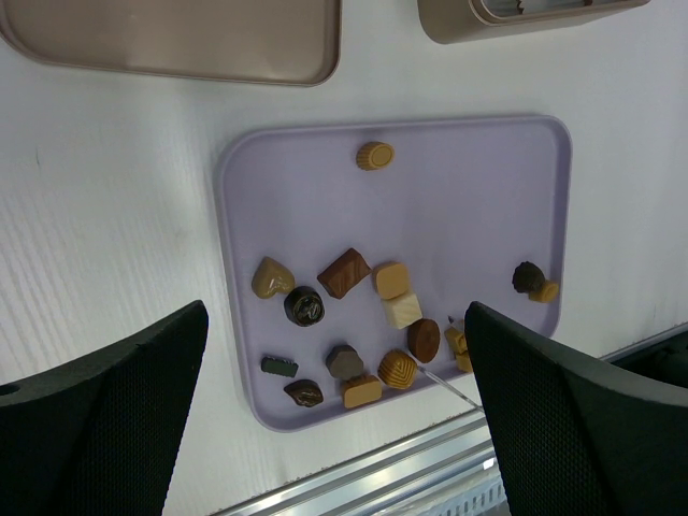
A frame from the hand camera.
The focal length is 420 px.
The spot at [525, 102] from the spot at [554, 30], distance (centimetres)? About 6.4 centimetres.
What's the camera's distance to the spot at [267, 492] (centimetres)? About 33.8 centimetres.
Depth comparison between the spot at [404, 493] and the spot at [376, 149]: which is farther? The spot at [404, 493].
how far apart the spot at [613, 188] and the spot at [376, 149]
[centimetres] About 28.2 centimetres.
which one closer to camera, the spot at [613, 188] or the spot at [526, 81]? The spot at [526, 81].
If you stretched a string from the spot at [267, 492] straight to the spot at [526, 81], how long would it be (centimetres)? About 39.9 centimetres.
